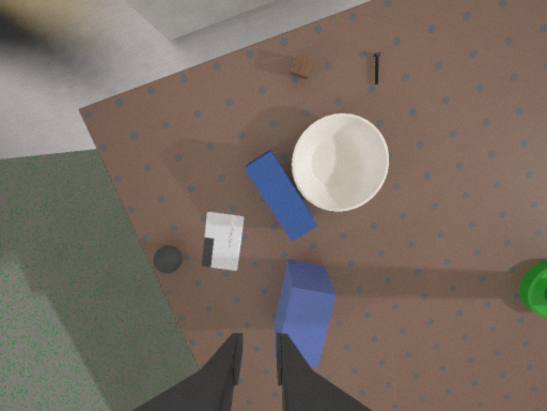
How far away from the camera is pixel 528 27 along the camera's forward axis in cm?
41.3

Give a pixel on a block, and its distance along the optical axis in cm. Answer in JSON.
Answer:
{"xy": [280, 195], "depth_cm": 40.5}

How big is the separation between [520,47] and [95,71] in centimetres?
130.7

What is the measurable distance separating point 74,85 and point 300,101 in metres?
1.17

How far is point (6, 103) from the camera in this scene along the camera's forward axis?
122.8 cm

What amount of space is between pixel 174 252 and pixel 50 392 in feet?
1.31

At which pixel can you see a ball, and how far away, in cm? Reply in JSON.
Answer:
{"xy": [168, 259], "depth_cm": 43.8}

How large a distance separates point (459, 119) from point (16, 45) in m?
1.50

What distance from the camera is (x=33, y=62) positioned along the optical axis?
3.925 ft

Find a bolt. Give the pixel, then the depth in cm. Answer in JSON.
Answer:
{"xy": [376, 66], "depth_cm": 41.6}

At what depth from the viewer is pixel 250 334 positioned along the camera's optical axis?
510mm

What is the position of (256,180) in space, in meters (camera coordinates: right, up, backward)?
(-0.021, 0.031, -0.400)

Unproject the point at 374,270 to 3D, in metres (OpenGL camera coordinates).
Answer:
(0.155, -0.099, -0.488)

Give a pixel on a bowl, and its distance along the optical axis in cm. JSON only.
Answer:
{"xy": [340, 162], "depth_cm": 44.5}

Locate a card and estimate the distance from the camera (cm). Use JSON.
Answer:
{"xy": [222, 241], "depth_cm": 47.2}

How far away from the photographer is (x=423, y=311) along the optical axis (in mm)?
506

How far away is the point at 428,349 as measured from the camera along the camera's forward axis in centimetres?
52.2

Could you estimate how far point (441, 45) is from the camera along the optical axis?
417 millimetres

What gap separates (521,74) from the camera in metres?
0.43

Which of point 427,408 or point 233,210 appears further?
point 427,408

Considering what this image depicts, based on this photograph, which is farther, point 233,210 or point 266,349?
point 266,349

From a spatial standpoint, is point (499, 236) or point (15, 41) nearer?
point (499, 236)
